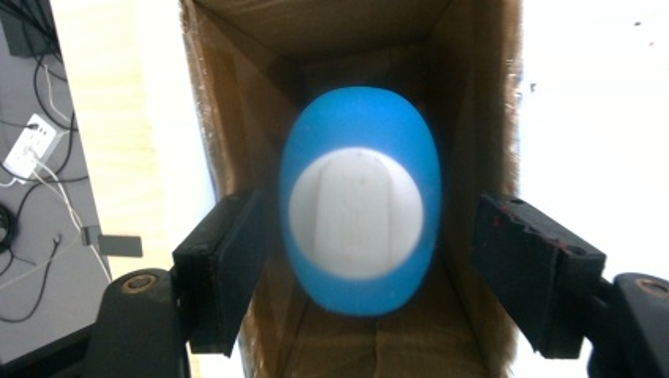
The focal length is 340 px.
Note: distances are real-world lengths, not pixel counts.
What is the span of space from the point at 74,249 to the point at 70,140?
364 millimetres

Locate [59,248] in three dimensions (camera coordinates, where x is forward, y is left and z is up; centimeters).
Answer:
(114.1, 92.6, -19.6)

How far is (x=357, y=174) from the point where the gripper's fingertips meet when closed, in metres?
0.023

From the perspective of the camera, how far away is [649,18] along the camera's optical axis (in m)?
0.233

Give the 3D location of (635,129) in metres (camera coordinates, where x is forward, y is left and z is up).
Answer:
(0.246, -0.217, 0.043)

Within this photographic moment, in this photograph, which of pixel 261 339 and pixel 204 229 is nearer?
pixel 204 229

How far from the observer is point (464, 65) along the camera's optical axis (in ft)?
0.462

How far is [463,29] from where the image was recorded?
13.9cm

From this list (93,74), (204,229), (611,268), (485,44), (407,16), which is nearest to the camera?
(204,229)

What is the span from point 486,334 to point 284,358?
0.290 feet

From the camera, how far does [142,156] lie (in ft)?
1.041

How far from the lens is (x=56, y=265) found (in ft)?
3.790

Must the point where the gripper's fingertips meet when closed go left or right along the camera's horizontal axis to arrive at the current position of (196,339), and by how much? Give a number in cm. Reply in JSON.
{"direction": "left", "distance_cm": 3.8}

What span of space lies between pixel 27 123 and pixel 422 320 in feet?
4.484

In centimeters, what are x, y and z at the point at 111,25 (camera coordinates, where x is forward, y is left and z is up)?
(29.5, 19.4, 14.3)

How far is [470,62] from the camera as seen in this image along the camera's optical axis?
13.2cm

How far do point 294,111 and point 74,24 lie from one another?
24.3 cm

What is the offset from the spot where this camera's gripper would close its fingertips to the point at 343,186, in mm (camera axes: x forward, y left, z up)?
(-18, 7, 8)

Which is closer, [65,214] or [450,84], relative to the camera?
[450,84]

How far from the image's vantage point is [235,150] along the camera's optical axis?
0.130 meters

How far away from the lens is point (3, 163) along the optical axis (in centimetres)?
109.4

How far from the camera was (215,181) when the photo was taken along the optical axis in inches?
4.75

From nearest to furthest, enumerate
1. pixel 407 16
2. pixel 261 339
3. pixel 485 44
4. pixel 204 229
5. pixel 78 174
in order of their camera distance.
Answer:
pixel 204 229
pixel 485 44
pixel 261 339
pixel 407 16
pixel 78 174

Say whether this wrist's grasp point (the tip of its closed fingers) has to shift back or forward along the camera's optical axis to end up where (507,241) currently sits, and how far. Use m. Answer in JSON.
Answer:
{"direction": "back", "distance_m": 0.033}

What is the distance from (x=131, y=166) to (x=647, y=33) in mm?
425

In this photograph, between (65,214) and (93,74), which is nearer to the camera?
(93,74)

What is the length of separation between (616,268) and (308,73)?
11.08 inches
